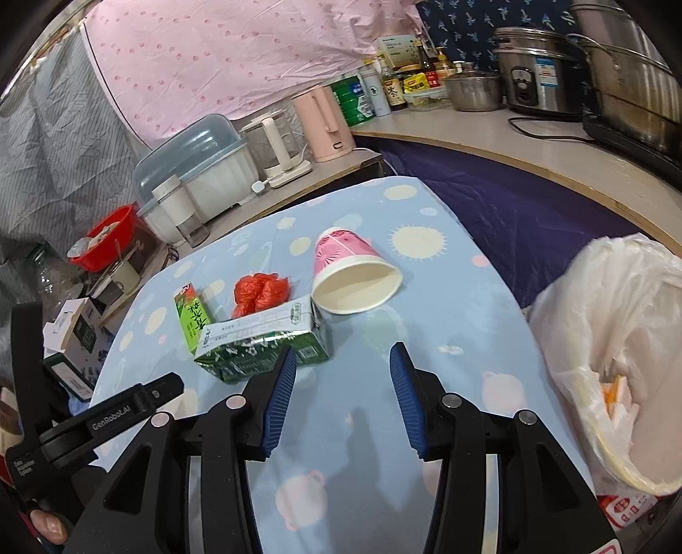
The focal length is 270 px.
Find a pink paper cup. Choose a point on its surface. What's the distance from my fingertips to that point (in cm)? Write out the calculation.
Where the fingertips would meet: at (345, 359), depth ~ 12.9 cm
Pink paper cup: at (354, 279), depth ~ 24.1 cm
Forward = object depth - fingertip depth = 24.1 - 12.9 = 11.2 cm
Right of the fingertips ~ 0.9 cm
Down from the fingertips ~ -4.3 cm
Distance = sqrt(forward**2 + right**2 + down**2) = sqrt(11.2**2 + 0.9**2 + (-4.3)**2) = 12.0 cm
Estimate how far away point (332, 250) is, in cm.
24.7
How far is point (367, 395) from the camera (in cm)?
19.0
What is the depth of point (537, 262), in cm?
46.0
